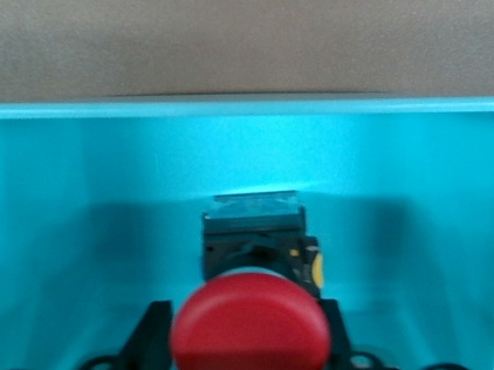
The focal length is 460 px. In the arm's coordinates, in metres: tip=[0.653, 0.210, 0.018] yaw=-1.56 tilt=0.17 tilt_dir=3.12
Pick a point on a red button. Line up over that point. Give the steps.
Red button: at (249, 334)
Going straight down, the gripper lands at: (248, 283)
Offset right in the picture ~ 0.005 m
Offset up in the picture ~ 0.029 m (measured in the arm's xy plane; from this camera angle, the point appears below the landing spot)
Picture right, in the arm's axes = (cos(yaw), sin(yaw)) = (cos(-1.56), sin(-1.56)) = (0.011, -1.000)
Picture up, in the arm's axes = (-sin(yaw), cos(yaw)) = (1.000, 0.011)
Move = offset right * picture right + offset up * picture up = 0.005 * (0.011, -1.000) + 0.029 * (1.000, 0.011) = (0.029, -0.005) m
New position = tip + move = (0.653, 0.210) + (0.029, -0.005) = (0.682, 0.205) m
Length of the move = sqrt(0.029**2 + (-0.005)**2) = 0.029 m
Already lined up (within 0.02 m)? 0.029 >= 0.02, so no
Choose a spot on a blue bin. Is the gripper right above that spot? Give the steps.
Blue bin: at (64, 206)
Going straight down, the gripper lands at: (248, 283)
Offset right in the picture ~ -0.066 m
Offset up in the picture ~ 0.042 m
Picture right, in the arm's axes = (cos(yaw), sin(yaw)) = (cos(-1.56), sin(-1.56)) = (0.011, -1.000)
Picture up, in the arm's axes = (-sin(yaw), cos(yaw)) = (1.000, 0.011)
Move = offset right * picture right + offset up * picture up = -0.066 * (0.011, -1.000) + 0.042 * (1.000, 0.011) = (0.041, 0.066) m
New position = tip + move = (0.653, 0.210) + (0.041, 0.066) = (0.694, 0.276) m
Length of the move = sqrt(0.041**2 + 0.066**2) = 0.078 m
Lined up (within 0.02 m)? 0.078 >= 0.02, so no
